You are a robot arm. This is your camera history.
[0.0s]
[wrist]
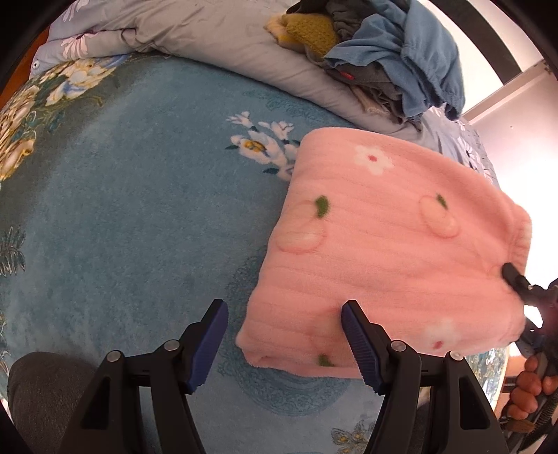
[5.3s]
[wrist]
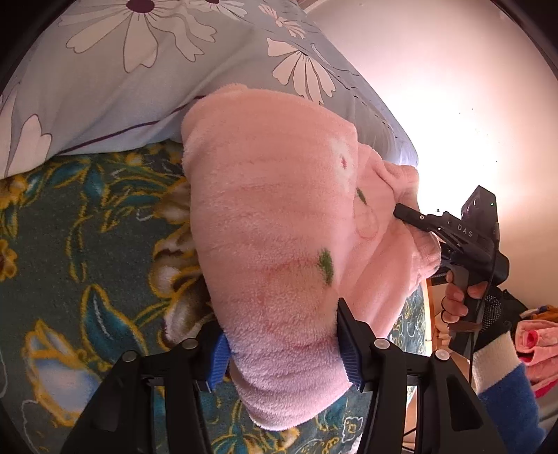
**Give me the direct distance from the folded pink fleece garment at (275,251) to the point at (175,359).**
0.064 meters

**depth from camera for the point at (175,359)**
0.070 meters

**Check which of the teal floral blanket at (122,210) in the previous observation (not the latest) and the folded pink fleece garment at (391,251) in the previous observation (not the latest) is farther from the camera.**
the teal floral blanket

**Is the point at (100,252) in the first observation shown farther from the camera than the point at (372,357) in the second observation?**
yes

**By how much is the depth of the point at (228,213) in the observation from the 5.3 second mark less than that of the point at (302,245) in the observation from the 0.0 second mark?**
0.045 meters

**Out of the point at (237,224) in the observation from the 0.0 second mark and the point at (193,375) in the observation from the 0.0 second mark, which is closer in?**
the point at (193,375) in the observation from the 0.0 second mark

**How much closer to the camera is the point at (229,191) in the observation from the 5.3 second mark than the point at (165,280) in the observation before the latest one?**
0.075 meters

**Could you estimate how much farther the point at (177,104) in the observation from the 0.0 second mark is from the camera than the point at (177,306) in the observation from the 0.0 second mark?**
0.049 meters

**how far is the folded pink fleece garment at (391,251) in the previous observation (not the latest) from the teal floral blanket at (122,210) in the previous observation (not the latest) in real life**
0.243 meters

